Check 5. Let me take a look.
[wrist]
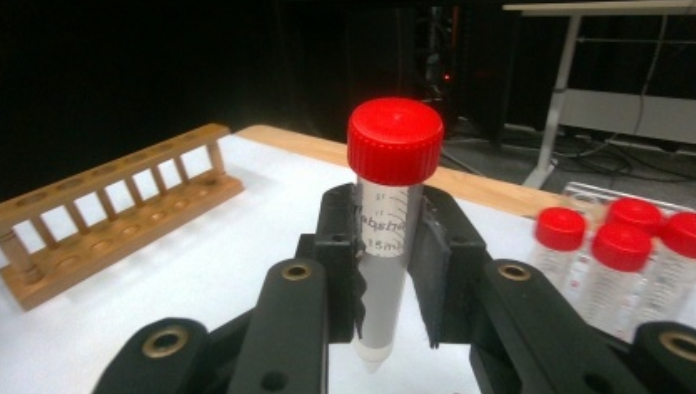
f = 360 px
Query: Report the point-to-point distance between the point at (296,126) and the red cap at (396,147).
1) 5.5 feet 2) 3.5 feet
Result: 1) 5.5 feet
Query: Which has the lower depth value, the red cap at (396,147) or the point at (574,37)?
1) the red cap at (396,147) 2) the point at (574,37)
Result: 1) the red cap at (396,147)
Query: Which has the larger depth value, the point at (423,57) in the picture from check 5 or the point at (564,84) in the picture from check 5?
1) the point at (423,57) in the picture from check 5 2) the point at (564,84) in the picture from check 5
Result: 1) the point at (423,57) in the picture from check 5
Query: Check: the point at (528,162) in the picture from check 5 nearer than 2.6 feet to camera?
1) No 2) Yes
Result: 1) No
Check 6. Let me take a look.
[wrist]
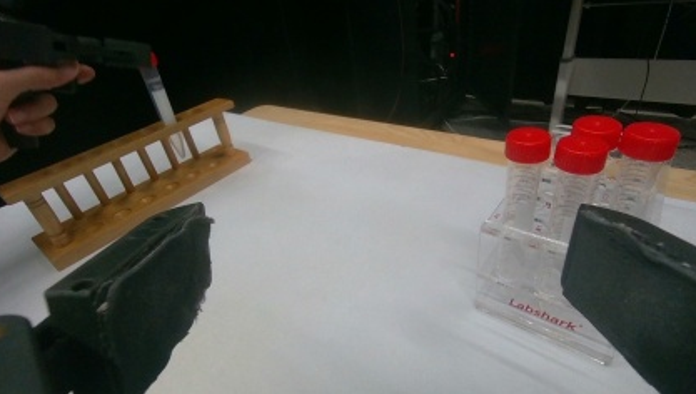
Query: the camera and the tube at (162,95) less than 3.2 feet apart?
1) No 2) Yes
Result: 2) Yes
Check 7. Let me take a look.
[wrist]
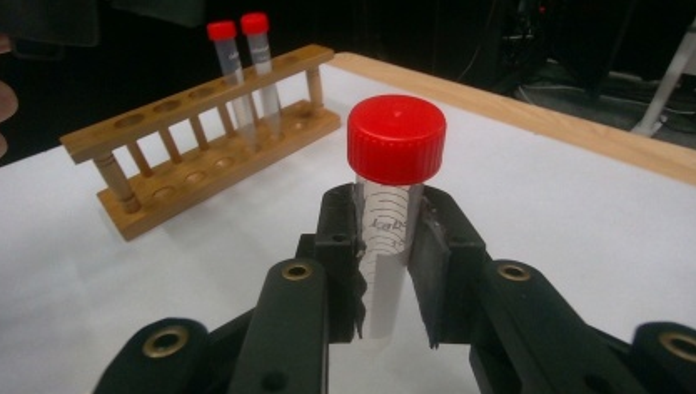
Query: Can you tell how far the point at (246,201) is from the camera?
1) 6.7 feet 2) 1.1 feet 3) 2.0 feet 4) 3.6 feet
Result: 2) 1.1 feet
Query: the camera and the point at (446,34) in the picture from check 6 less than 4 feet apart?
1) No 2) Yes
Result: 1) No
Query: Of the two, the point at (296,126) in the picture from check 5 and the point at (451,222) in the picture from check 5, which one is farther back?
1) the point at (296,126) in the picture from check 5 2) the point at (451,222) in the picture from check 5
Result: 1) the point at (296,126) in the picture from check 5
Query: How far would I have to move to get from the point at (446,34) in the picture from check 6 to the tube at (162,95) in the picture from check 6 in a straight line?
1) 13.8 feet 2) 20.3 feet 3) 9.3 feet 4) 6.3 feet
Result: 4) 6.3 feet
